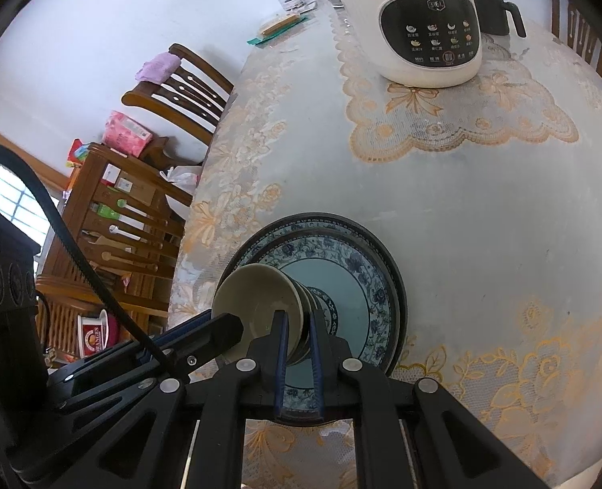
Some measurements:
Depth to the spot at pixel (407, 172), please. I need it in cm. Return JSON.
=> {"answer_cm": 20.7}
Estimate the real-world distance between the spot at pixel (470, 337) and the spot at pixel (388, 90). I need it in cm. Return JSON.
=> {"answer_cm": 29.1}
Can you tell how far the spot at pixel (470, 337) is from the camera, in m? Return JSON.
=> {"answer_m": 0.136}
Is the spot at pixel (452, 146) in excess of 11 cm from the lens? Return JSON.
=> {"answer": true}
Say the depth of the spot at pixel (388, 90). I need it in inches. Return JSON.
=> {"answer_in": 10.2}
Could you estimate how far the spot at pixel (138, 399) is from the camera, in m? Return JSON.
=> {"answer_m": 0.059}
